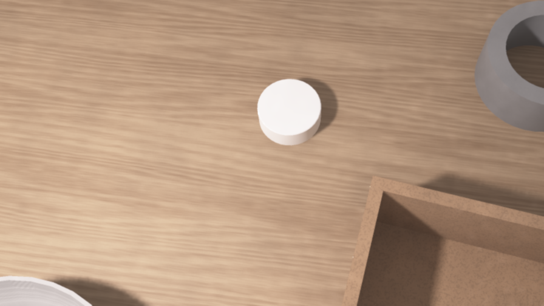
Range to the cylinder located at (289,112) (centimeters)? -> 57.0
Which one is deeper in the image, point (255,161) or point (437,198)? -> point (255,161)
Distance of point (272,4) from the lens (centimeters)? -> 64.6
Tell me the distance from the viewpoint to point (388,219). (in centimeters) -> 53.3
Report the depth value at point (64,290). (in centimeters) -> 46.8
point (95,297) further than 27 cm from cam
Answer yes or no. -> Yes
